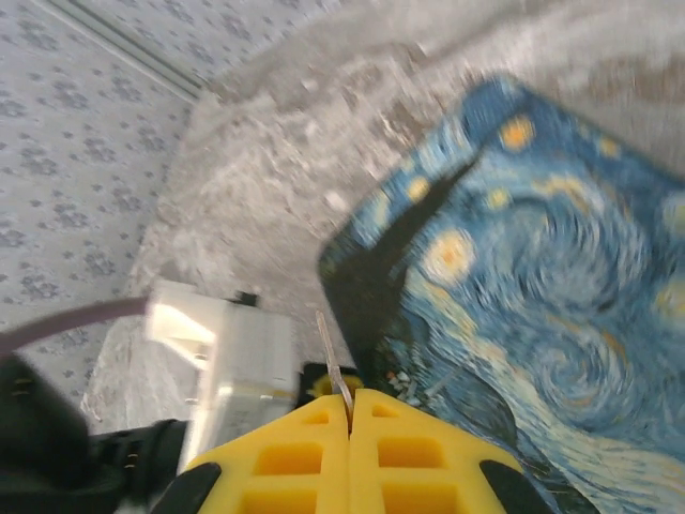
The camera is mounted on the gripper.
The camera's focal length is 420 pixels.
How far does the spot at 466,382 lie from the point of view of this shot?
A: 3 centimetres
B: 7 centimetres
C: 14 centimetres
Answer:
C
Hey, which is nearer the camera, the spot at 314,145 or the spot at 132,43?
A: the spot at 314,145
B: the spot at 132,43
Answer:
A
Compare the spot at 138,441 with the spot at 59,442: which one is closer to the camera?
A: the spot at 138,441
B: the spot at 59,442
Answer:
B
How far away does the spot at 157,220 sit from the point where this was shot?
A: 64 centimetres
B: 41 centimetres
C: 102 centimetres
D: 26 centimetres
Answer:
A
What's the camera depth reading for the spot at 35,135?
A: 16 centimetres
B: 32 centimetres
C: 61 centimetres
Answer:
C
